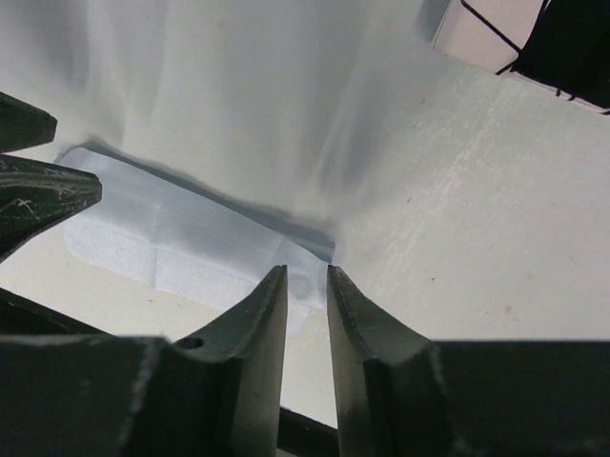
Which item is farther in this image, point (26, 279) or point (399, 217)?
point (26, 279)

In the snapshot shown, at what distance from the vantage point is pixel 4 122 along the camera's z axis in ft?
0.430

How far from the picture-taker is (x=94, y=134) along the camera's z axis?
0.547 ft

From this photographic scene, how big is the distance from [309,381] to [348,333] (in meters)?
0.158

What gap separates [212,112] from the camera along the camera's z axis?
15.3 centimetres

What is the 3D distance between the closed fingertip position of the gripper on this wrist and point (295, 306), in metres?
0.048

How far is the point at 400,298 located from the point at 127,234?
0.467ft

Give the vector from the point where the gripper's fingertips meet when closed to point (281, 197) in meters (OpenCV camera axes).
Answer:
(-0.011, -0.032, 0.017)

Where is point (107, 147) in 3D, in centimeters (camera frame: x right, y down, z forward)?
(-9.2, -3.8, 16.9)

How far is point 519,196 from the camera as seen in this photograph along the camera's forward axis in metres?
0.149

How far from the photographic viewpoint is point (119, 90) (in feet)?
0.507

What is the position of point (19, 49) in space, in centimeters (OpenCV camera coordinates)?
(-12.0, -7.5, 15.3)

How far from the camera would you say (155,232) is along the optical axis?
186 millimetres

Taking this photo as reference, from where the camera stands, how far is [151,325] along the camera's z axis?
0.734 ft

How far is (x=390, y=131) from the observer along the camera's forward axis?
0.476ft

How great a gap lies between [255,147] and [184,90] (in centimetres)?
3.6

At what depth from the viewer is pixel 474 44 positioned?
10.1 cm

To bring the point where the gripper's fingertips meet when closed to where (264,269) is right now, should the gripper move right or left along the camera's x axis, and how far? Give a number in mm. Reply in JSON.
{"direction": "left", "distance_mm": 21}

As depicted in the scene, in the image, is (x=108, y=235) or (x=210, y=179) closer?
(x=210, y=179)

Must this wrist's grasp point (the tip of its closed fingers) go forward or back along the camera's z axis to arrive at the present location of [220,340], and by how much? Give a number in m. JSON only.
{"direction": "back", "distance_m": 0.072}

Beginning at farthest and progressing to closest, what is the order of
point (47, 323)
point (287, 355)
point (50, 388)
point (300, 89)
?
point (47, 323) → point (287, 355) → point (300, 89) → point (50, 388)

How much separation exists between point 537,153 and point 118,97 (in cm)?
17.0

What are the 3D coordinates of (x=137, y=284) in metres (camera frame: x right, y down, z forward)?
(-0.096, 0.030, 0.208)

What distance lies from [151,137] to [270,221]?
0.210 ft

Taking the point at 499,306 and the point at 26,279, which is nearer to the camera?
the point at 499,306

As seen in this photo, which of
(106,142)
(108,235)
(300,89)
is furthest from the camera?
(108,235)

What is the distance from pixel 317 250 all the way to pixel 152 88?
0.100 metres
